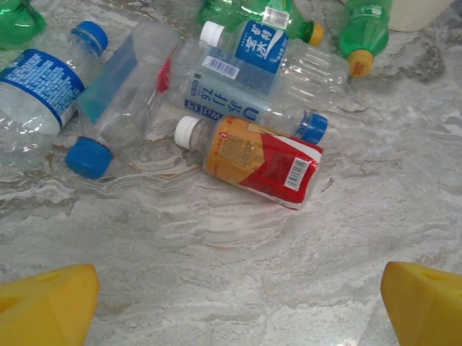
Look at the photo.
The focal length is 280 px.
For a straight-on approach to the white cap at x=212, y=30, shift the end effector 27 millimetres to the left and 80 millimetres up.
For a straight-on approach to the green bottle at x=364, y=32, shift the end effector 158 millimetres to the right and 80 millimetres up.
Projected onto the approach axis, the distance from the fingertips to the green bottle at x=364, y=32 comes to 326 millimetres.
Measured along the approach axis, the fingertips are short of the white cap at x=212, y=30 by 263 millimetres.
